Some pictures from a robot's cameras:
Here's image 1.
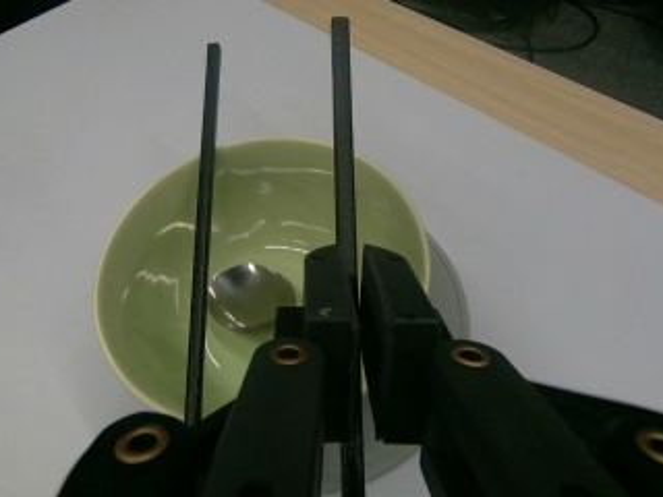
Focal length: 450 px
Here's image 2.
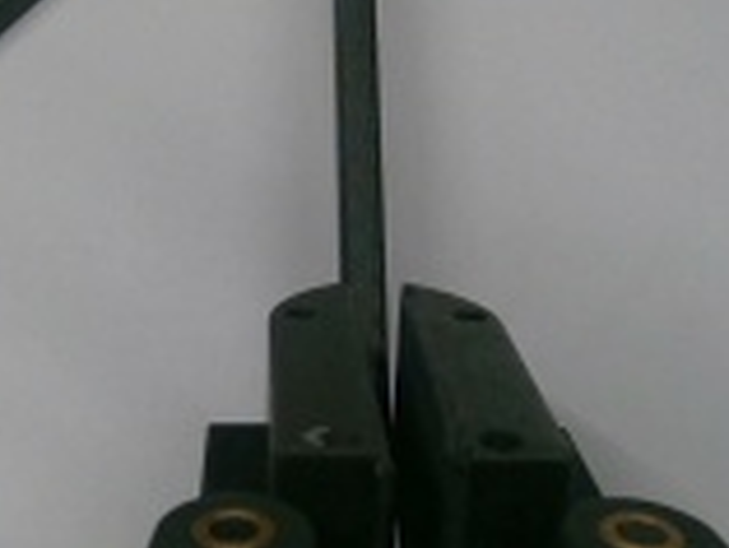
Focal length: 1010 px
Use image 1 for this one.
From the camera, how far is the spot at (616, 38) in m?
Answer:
Roughly 1.493 m from the viewpoint.
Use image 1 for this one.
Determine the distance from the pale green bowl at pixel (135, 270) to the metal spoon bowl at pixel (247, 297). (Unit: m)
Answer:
~0.052 m
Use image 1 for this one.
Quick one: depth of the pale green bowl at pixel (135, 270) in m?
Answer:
Close to 0.179 m.
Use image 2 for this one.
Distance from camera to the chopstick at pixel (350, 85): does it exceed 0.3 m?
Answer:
no
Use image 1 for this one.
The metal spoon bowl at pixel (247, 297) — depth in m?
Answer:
I'd estimate 0.210 m.
